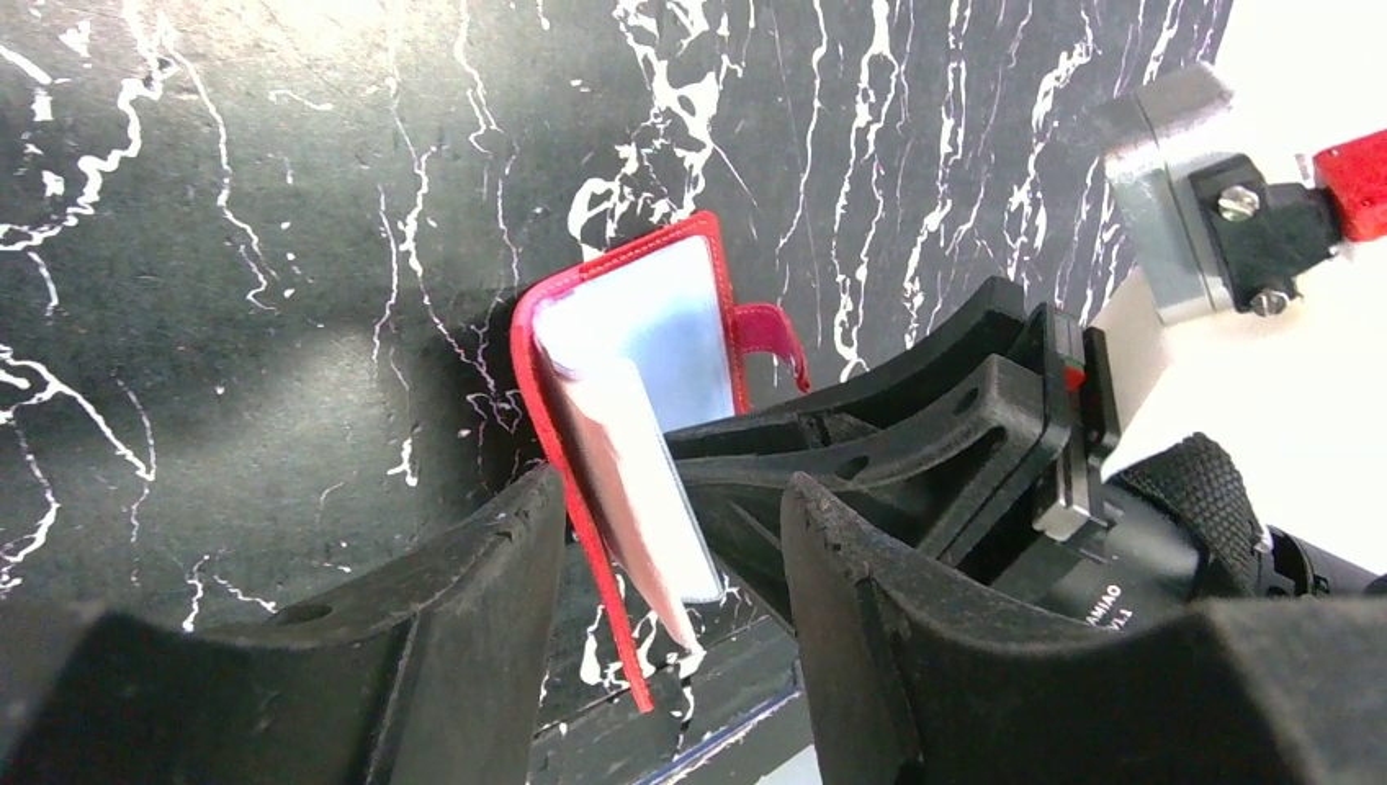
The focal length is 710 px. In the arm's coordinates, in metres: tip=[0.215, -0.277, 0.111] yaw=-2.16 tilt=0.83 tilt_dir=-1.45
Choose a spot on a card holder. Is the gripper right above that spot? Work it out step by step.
Card holder: at (633, 334)
Going straight down, the gripper lands at: (473, 368)
Gap right in the picture ≈ 0.055 m
Gap up in the picture ≈ 0.003 m
Picture right, in the arm's axes = (cos(yaw), sin(yaw)) = (cos(-2.16), sin(-2.16)) = (-0.556, -0.831)
Picture up, in the arm's axes = (-sin(yaw), cos(yaw)) = (0.831, -0.556)
Move = gap right × picture right + gap up × picture up = 0.055 × (-0.556, -0.831) + 0.003 × (0.831, -0.556) = (-0.028, -0.047) m
Goal = tip + move = (0.215, -0.277) + (-0.028, -0.047) = (0.187, -0.324) m
Distance to move = √((-0.028)² + (-0.047)²) = 0.055 m
Lined up (within 0.02 m)? 0.055 ≥ 0.02, so no
